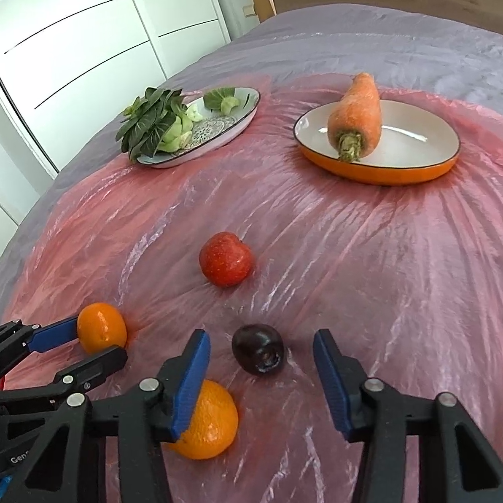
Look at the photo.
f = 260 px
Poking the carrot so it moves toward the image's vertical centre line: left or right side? right
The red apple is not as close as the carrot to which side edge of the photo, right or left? right
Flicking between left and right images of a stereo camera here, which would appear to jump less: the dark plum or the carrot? the carrot
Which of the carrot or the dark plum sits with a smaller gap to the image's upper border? the carrot
